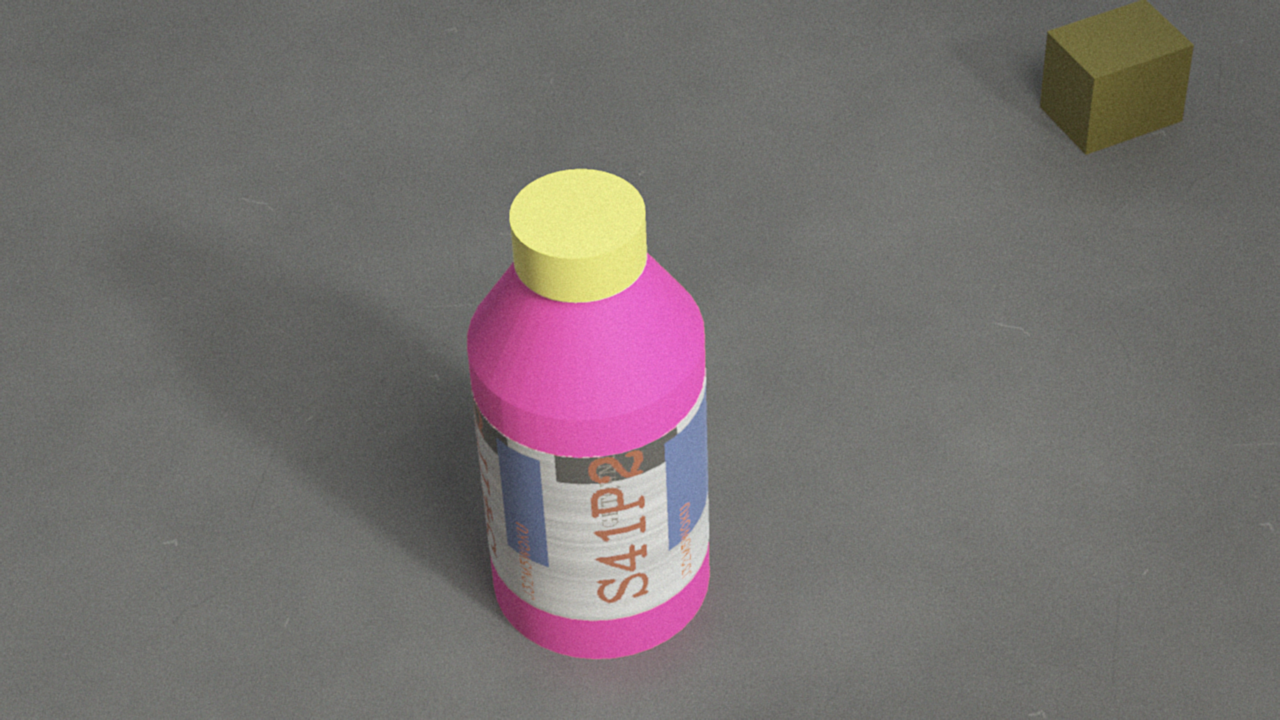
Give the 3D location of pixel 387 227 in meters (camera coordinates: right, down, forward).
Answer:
(-0.075, -0.039, 0.738)

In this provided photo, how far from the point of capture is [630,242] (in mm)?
547

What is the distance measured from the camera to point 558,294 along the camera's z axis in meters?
0.55

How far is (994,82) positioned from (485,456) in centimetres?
26.2

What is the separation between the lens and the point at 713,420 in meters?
0.68

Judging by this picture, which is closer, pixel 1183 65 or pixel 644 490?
pixel 644 490

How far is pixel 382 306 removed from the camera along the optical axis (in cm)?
71.4

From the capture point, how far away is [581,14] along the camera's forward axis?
810 mm

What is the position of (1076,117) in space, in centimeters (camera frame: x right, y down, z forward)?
(13.1, -7.3, 74.8)

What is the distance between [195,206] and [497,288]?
0.20 meters

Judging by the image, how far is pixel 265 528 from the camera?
2.146 ft

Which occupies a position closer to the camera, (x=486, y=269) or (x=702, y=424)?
(x=702, y=424)

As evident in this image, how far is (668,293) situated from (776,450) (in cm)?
11.0

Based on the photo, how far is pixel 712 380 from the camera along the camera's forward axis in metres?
0.69

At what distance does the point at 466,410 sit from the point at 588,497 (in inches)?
4.42

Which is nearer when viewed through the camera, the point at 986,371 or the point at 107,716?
the point at 107,716

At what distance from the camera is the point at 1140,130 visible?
0.76 metres
